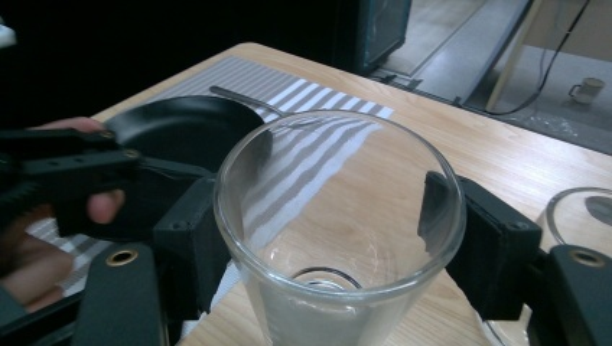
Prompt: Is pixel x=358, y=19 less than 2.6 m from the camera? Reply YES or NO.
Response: YES.

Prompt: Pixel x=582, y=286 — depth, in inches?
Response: 2.1 in.

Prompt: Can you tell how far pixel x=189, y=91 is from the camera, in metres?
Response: 0.455 m.

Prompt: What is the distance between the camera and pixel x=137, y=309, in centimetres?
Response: 4.9 cm.

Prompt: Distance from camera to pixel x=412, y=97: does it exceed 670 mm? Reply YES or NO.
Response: NO.

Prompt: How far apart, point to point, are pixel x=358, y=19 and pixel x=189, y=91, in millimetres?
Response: 1109 mm.

